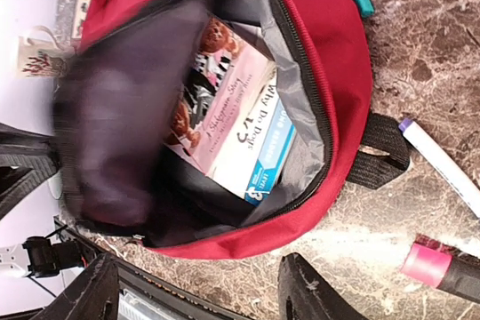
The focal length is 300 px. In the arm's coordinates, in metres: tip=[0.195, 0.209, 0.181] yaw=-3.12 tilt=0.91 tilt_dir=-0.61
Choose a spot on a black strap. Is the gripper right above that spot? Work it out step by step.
Black strap: at (372, 172)
Where the gripper would land: (356, 186)
Offset right in the picture ≈ 0.012 m
Offset up in the picture ≈ 0.013 m
Picture right, in the arm's axes = (cos(yaw), sin(yaw)) = (cos(-3.12), sin(-3.12)) = (-1.000, -0.022)
Picture up, in the arm's axes = (-sin(yaw), cos(yaw)) = (0.022, -1.000)
Move = offset right · picture right + offset up · picture up = 0.012 · (-1.000, -0.022) + 0.013 · (0.022, -1.000) = (-0.012, -0.013) m
New position = tip + move = (0.195, 0.209) + (-0.012, -0.013) = (0.183, 0.196) m
Length of the move = √((-0.012)² + (-0.013)²) = 0.018 m
Lined up (within 0.02 m)? 0.018 < 0.02, so yes
